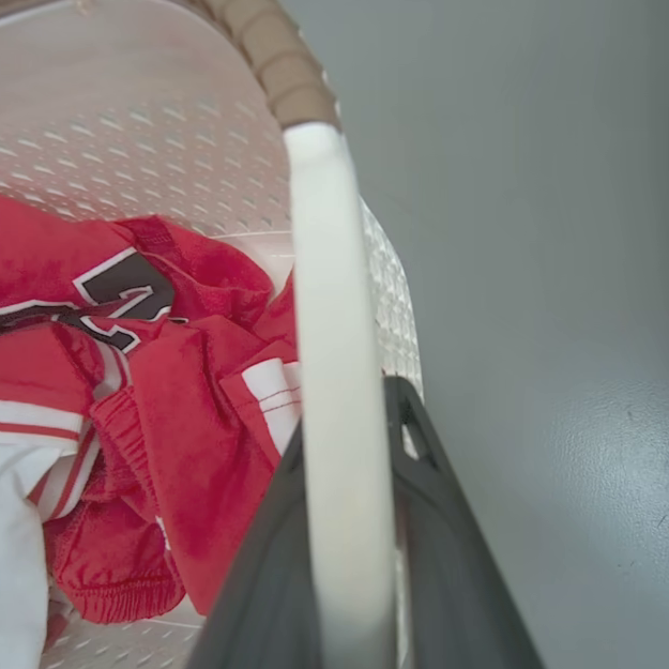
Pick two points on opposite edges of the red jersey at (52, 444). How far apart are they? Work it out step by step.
Actual span ≈ 18.2 cm
Edges: (3, 196), (87, 621)
Span in the image = √((87 − 3)² + (621 − 196)²) = 433 px
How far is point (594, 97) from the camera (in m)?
0.220
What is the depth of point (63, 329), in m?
0.213
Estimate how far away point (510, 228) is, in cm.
22.8
